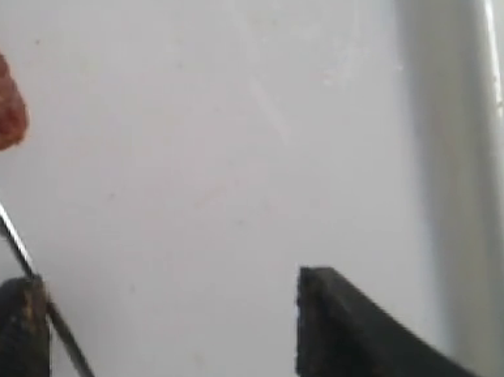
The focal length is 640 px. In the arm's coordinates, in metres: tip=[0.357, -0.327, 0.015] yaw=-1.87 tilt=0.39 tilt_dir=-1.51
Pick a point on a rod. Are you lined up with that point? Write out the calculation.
Rod: pixel (8, 234)
Where the gripper would land: (127, 268)
Error right in the picture ≈ -0.025 m
Error up in the picture ≈ 0.011 m
Picture right, in the arm's axes = (cos(yaw), sin(yaw)) = (cos(-1.87), sin(-1.87)) = (-0.295, -0.956)
Picture up, in the arm's axes = (-sin(yaw), cos(yaw)) = (0.956, -0.295)
Move = error right × picture right + error up × picture up = -0.025 × (-0.295, -0.956) + 0.011 × (0.956, -0.295) = (0.018, 0.021) m
Goal = tip + move = (0.357, -0.327) + (0.018, 0.021) = (0.375, -0.306) m
Length of the move = √(0.018² + 0.021²) = 0.028 m
Lined up (within 0.02 m)? 0.028 ≥ 0.02, so no
